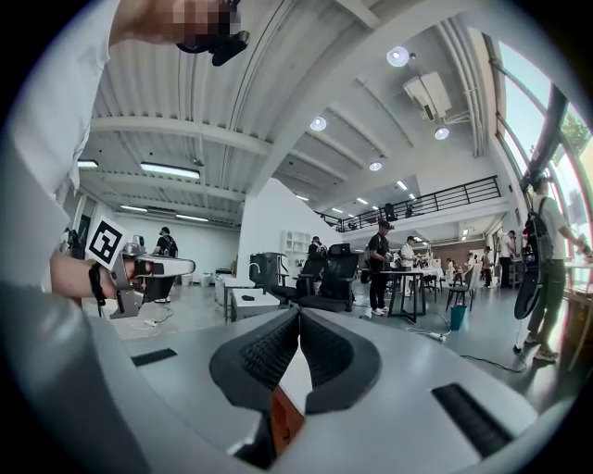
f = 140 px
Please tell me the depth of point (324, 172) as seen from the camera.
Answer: Around 752.2 centimeters
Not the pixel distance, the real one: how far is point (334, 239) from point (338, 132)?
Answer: Around 463.9 centimeters
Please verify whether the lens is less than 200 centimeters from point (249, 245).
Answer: No
